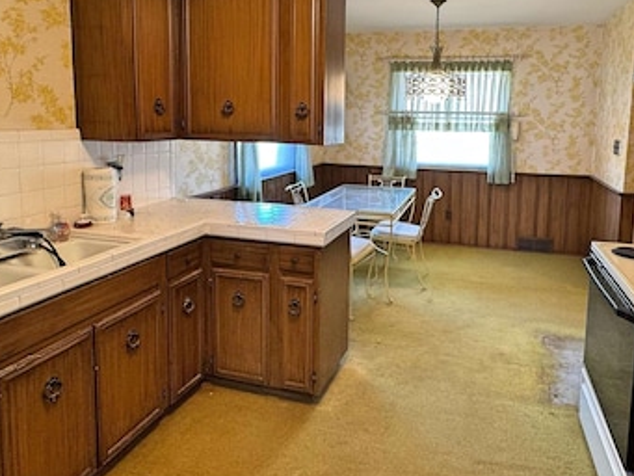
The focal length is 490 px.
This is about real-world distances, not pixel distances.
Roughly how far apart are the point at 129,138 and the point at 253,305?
1064mm

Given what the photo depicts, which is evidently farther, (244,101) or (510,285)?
(510,285)

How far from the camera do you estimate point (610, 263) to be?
1.96 metres

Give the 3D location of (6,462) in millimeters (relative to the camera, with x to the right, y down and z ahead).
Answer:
(-978, 692, 1775)

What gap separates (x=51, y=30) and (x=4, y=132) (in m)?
0.57

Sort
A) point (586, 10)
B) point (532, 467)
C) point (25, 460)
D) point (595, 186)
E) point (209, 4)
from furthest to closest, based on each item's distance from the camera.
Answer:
1. point (595, 186)
2. point (586, 10)
3. point (209, 4)
4. point (532, 467)
5. point (25, 460)

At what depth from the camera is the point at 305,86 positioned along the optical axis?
2502mm

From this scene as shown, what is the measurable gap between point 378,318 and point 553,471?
1637 millimetres

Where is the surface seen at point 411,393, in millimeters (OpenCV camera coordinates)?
(528, 809, 2726)

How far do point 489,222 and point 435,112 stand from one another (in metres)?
1.39

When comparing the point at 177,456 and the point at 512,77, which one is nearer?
the point at 177,456

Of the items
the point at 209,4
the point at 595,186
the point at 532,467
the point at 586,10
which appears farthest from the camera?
the point at 595,186

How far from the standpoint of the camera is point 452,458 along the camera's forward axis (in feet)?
7.41

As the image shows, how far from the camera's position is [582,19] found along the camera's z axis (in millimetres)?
4308

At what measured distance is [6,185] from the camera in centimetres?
224

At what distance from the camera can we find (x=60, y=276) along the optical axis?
1835mm

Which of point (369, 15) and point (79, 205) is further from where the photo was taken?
point (369, 15)

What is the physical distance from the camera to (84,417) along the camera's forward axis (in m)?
2.06

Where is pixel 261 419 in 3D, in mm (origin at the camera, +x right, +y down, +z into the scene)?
(-251, 851, 2548)

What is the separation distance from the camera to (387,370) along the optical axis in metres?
2.94

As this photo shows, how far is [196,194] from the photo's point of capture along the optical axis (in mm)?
3592

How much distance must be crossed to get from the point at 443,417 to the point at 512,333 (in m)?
1.12

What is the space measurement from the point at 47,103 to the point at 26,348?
1237 millimetres
